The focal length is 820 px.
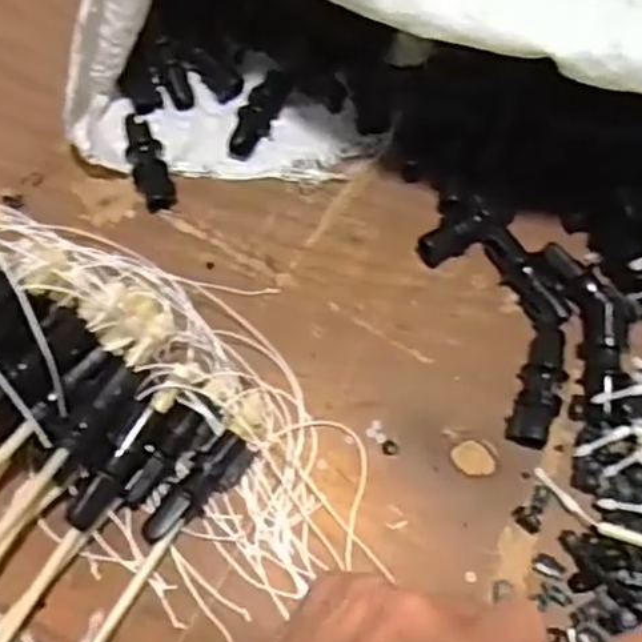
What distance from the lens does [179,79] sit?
21.18 inches

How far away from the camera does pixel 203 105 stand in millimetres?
546

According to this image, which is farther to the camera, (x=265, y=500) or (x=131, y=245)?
(x=131, y=245)

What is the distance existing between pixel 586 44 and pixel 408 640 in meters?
0.261

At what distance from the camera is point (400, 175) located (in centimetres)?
52.4

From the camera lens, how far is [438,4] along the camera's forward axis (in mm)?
376

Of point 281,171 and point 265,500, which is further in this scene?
point 281,171

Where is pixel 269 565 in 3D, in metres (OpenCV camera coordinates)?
(-0.026, 0.122, 0.411)

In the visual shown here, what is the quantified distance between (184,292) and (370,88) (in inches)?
7.45

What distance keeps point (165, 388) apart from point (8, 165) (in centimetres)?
21.2

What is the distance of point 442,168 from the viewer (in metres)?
0.525

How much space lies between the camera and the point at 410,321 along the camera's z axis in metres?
0.483

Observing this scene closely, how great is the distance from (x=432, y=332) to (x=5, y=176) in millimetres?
286

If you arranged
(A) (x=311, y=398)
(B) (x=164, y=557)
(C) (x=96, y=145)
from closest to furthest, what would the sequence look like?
1. (B) (x=164, y=557)
2. (A) (x=311, y=398)
3. (C) (x=96, y=145)

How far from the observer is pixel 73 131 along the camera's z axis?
1.628 ft

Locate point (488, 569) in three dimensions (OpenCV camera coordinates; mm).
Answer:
(84, 125, 417)

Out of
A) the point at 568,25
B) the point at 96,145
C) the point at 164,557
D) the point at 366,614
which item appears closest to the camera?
the point at 366,614

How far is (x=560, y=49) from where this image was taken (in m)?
0.366

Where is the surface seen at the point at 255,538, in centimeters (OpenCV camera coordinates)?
(-3.4, 11.0, 41.7)

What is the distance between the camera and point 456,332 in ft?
1.571

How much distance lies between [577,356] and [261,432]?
0.612 feet

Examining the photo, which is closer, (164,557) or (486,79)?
(164,557)

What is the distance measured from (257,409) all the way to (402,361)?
0.292 feet
